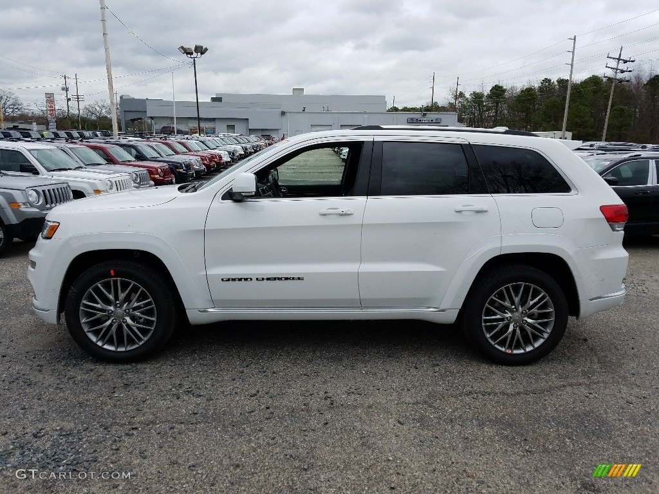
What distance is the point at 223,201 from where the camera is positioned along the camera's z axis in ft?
13.0

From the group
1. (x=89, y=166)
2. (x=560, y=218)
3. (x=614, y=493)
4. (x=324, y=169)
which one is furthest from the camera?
(x=89, y=166)

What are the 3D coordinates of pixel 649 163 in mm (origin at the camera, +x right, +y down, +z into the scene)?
(5819, -1515, 9133)

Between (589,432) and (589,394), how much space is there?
22.3 inches

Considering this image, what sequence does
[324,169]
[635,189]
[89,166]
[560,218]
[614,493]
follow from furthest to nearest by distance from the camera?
[89,166] > [635,189] > [324,169] > [560,218] > [614,493]

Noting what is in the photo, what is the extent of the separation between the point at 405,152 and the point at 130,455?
114 inches

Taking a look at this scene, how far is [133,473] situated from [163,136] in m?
35.8

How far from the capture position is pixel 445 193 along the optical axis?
402 centimetres

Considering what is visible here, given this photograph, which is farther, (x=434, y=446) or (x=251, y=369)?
(x=251, y=369)

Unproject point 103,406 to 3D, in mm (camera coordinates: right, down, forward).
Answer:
(-1564, 1109, 3484)

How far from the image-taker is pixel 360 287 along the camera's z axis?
397 cm

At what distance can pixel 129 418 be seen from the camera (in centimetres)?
335

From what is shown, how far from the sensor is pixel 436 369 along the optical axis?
13.4 ft

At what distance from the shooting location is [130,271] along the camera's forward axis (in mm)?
3963

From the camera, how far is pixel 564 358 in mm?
4352

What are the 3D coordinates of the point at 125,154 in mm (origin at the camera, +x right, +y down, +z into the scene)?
(-6482, -2959, 15992)

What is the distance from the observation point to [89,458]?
2.92m

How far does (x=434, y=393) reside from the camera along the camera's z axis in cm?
371

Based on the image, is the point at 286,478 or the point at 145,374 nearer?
the point at 286,478

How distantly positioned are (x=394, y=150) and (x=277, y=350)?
1997mm

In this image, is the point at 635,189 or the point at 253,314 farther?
the point at 635,189

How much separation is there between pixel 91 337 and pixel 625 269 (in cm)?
442

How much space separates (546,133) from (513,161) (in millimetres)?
48112
